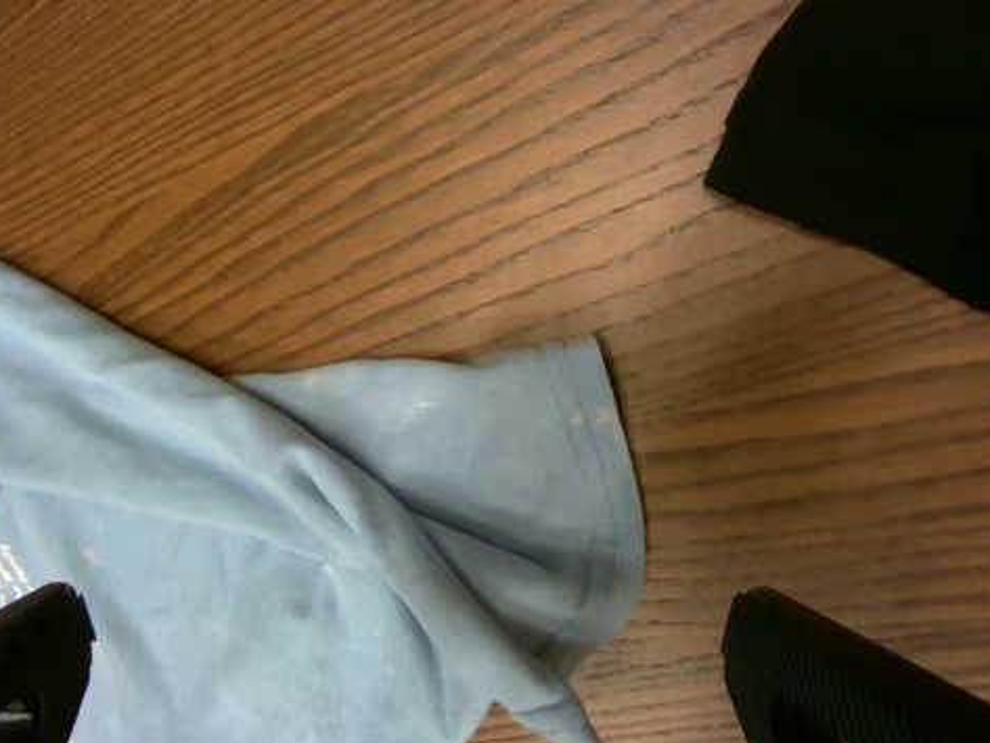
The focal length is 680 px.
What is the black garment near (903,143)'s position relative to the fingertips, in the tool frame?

Approximately 4.5 inches right, 2.2 inches up and 3.6 inches forward.

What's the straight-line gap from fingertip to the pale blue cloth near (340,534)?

Something like 5.7 inches.

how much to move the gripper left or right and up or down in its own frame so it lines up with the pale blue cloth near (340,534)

To center the pale blue cloth near (340,534) on the tool axis, the gripper moves 0.9 inches left and 3.1 inches down.

